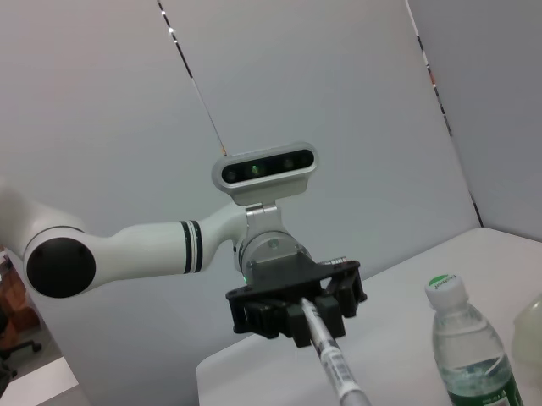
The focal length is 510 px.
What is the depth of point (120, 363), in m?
0.911
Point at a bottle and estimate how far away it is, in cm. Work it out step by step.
Position in the image: (471, 359)
Edge pixels: (434, 356), (497, 335)
Apparent size = √((497 − 434)² + (356 − 335)²) = 66 px
Actual size ≈ 5.5 cm
Depth = focal length × actual size / apparent size = 510 × 5.5 / 66 = 42.5 cm
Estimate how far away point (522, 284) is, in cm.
73.8
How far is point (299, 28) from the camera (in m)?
0.889
